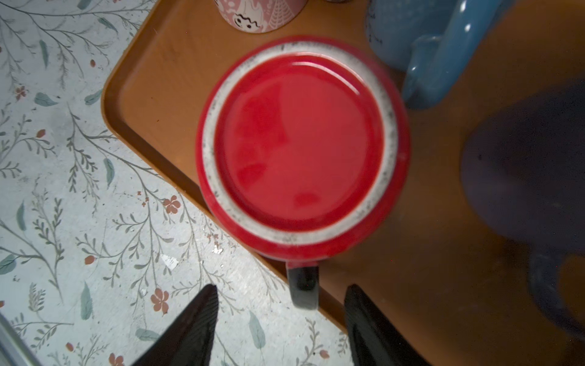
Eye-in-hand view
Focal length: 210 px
### Which has less clearance from the photo's bottom edge, the pink mug at pixel (253,16) or the red mug at pixel (303,146)?
the red mug

### If the picture loses rows of pixels from its bottom, does the red mug at pixel (303,146) outlast the pink mug at pixel (253,16)?
no

